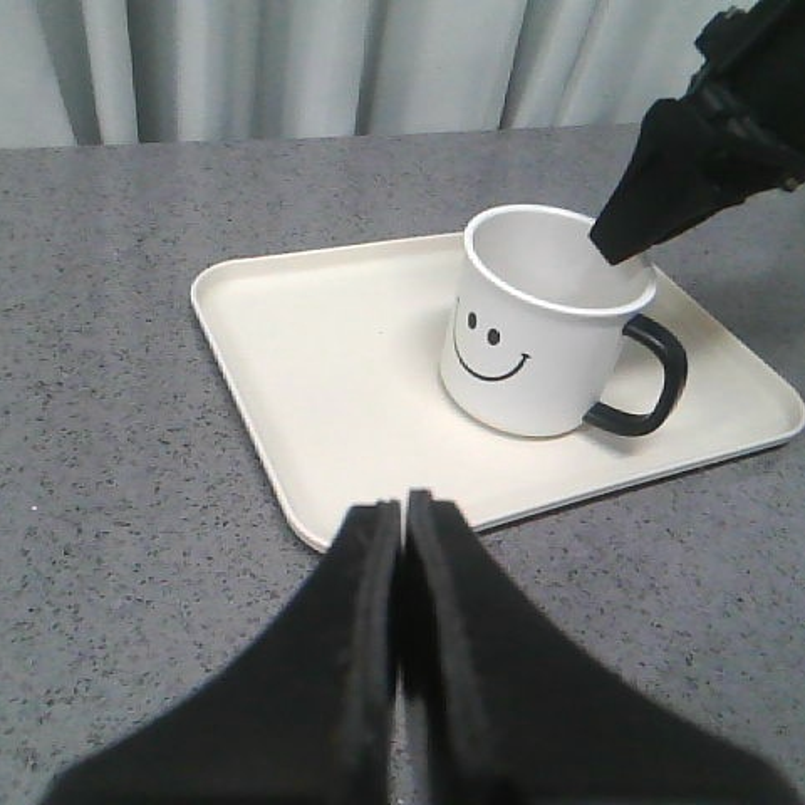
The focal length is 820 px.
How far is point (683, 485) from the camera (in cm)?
41.4
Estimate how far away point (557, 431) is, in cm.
41.0
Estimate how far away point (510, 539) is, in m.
0.369
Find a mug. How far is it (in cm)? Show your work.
Position in the image: (544, 314)
Opposite edges: (454, 305), (681, 348)
Size in pixels = √((681 - 454)² + (348 - 305)²) = 231 px
Real size ≈ 10.6 cm
Distance = focal length × real size / size in pixels = 820 × 10.6 / 231 = 37.6 cm
